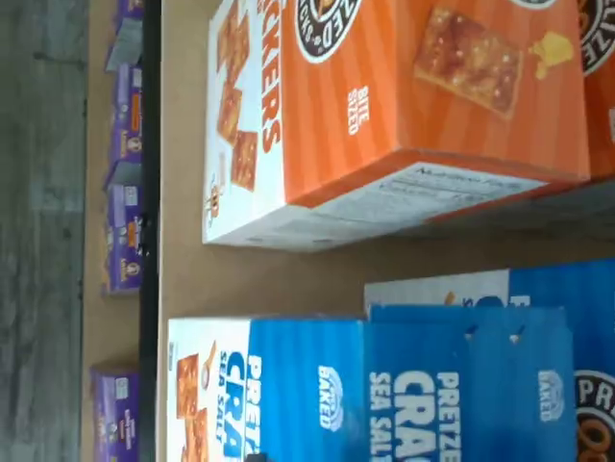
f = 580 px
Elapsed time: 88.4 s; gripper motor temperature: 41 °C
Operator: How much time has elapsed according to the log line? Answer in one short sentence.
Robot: The elapsed time is 88.4 s.
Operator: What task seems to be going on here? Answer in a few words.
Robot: Handling or stocking snack boxes on shelves
Operator: What's the extra depth of the point at (332, 256) beyond the point at (524, 167) in cm?
Robot: 20.2 cm
Operator: what depth is the orange box located at (404, 107) at
Measure in cm.
Robot: 15.4 cm
Operator: What's the straight distance from the orange box located at (404, 107) over to the point at (86, 170) in cm?
Robot: 89.2 cm
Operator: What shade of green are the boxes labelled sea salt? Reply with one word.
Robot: Blue
Operator: Which sits further from the lens, the point at (304, 171) or the tan board located at (288, 285)?
Robot: the tan board located at (288, 285)
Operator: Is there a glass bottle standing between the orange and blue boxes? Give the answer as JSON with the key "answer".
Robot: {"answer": "no"}
